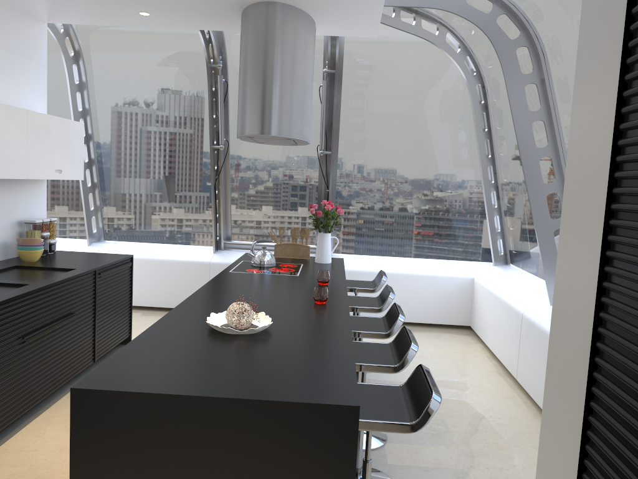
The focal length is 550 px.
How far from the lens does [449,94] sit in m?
6.12

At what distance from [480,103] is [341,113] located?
5.06ft

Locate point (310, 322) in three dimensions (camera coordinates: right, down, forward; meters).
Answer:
(-0.05, 0.45, 3.00)

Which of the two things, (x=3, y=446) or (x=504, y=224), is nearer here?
(x=3, y=446)

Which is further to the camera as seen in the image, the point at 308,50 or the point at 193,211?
the point at 193,211

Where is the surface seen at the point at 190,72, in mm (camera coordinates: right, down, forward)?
(-1432, -1855, 6151)

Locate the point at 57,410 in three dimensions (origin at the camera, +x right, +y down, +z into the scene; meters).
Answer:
(-1.76, 1.15, 3.71)

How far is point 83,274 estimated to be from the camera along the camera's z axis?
4.14 m

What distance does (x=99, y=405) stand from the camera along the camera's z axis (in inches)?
75.6

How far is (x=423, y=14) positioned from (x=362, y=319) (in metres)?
3.15

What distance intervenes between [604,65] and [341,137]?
17.3 ft

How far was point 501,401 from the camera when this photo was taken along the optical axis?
4.29 m

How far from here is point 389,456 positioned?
332cm

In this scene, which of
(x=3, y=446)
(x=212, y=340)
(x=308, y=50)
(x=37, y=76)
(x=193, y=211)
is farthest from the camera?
(x=193, y=211)

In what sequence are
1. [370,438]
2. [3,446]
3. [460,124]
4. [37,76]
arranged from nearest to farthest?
[370,438], [3,446], [37,76], [460,124]

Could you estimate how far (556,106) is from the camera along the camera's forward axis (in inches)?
169

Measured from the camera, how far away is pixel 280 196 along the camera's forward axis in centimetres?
666

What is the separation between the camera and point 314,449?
191 centimetres

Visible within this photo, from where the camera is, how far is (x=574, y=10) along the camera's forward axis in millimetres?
3601

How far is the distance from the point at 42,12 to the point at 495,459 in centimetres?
486

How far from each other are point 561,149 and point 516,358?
5.78 feet

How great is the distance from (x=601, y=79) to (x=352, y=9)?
3.25 meters
